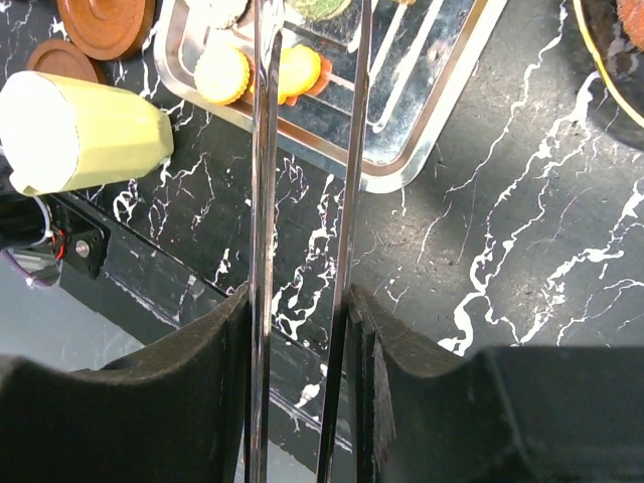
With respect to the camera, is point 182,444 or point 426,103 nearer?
point 182,444

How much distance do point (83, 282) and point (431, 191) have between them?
41.7 cm

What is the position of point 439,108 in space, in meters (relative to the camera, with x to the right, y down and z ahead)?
(0.083, -0.098, 0.283)

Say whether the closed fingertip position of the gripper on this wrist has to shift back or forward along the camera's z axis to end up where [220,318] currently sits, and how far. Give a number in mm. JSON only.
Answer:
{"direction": "back", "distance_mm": 47}

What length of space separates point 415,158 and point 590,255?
0.139m

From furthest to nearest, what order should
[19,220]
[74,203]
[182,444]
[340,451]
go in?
[74,203] > [19,220] > [340,451] > [182,444]

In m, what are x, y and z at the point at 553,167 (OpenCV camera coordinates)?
(0.158, -0.053, 0.268)

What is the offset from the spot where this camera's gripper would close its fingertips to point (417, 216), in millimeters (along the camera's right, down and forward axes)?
(82, -39, 161)

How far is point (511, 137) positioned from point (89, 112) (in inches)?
11.76

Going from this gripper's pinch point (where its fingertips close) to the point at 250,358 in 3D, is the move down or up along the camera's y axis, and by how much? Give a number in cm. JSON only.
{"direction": "down", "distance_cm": 1.8}

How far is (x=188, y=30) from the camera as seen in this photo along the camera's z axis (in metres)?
0.343

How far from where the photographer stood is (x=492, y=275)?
29.9 cm

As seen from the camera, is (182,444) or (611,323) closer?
(182,444)

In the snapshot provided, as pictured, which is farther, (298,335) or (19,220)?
(19,220)

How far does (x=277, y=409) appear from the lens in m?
0.405

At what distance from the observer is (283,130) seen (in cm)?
32.9

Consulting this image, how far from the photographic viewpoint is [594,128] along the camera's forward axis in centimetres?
25.5

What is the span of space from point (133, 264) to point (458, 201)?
0.346 metres

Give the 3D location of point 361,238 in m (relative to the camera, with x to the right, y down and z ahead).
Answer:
(0.032, -0.005, 0.330)

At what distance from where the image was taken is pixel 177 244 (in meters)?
0.403

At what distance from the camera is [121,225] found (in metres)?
0.431

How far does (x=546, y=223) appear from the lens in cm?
27.8

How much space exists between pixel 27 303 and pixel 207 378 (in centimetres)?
58.8

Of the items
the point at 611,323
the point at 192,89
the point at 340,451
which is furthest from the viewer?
the point at 340,451

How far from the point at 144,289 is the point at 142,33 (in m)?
0.257

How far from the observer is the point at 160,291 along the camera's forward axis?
43.0cm

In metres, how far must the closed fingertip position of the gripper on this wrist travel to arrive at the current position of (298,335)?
0.237
